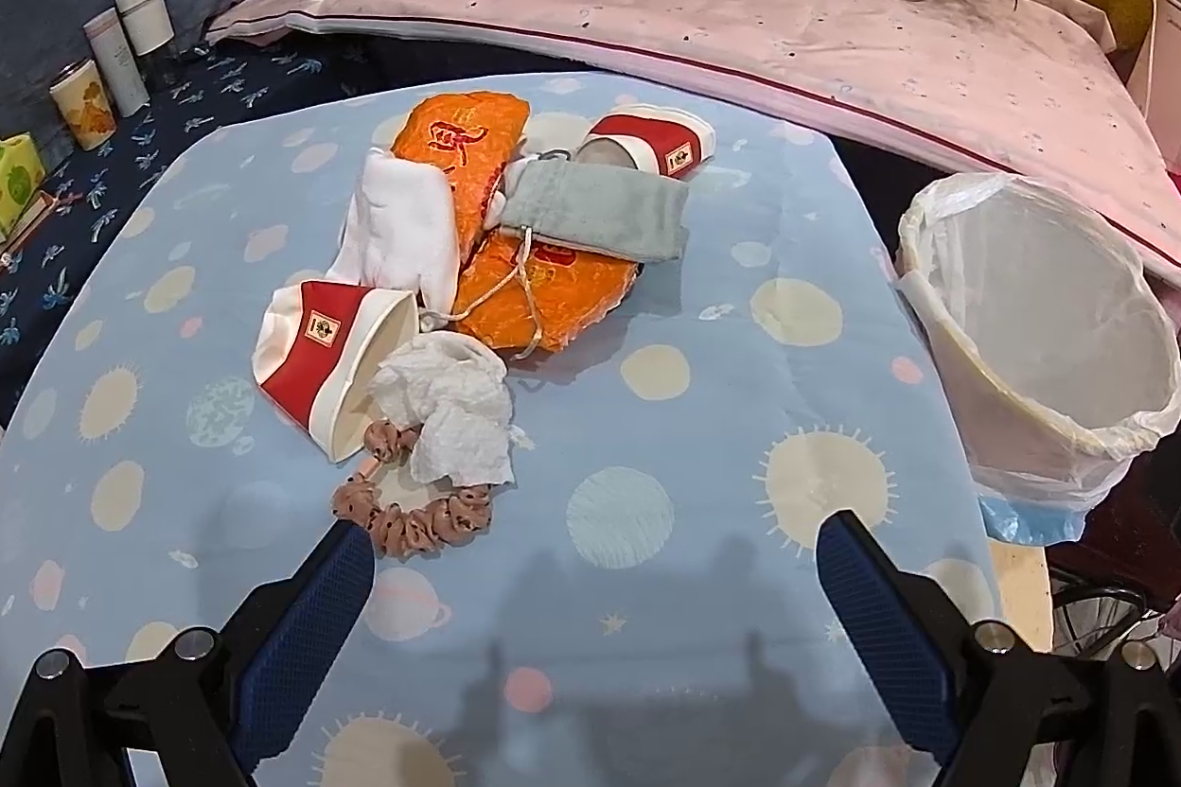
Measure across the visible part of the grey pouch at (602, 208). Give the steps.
True span ≈ 9.5 cm
Opposite edges: (510, 188), (683, 226)
Span in the image = √((683 - 510)² + (226 - 188)²) = 177 px
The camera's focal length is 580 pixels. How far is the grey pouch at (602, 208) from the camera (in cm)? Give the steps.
Distance = focal length · true span / span in the image = 580 · 9.5 / 177 = 31.1 cm
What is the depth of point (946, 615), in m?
0.072
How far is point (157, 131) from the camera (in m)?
0.608
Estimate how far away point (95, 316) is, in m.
0.359
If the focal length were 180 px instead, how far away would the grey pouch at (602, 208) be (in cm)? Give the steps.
Distance = focal length · true span / span in the image = 180 · 9.5 / 177 = 9.7 cm
